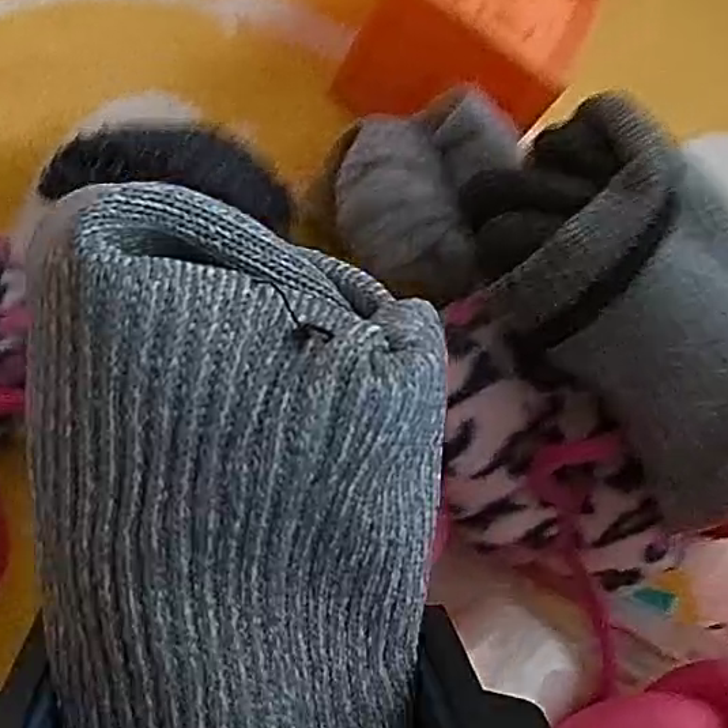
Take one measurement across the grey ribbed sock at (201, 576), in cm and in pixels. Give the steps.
Actual size ≈ 4.7 cm
Edge pixels: (38, 578), (426, 575)
Apparent size = √((426 - 38)² + (578 - 575)²) = 388 px
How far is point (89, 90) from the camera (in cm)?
21.2
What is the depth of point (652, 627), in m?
0.171
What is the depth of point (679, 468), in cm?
15.1
